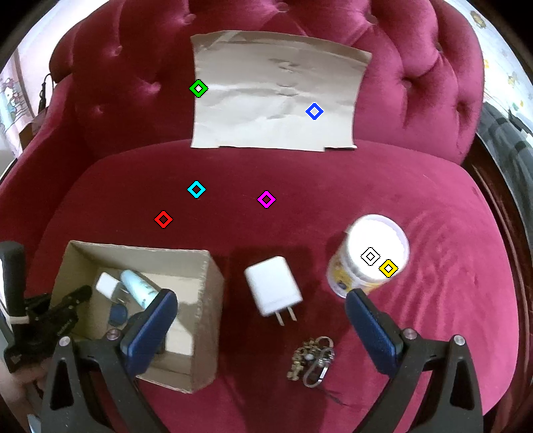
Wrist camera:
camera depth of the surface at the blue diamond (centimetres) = 32.2
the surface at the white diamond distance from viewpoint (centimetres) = 14.5
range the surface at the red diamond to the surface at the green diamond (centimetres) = 24.9
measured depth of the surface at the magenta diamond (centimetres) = 27.2
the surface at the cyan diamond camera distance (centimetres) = 29.1
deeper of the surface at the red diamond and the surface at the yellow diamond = surface at the red diamond
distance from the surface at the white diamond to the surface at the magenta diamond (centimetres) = 16.2
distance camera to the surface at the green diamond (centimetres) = 29.9
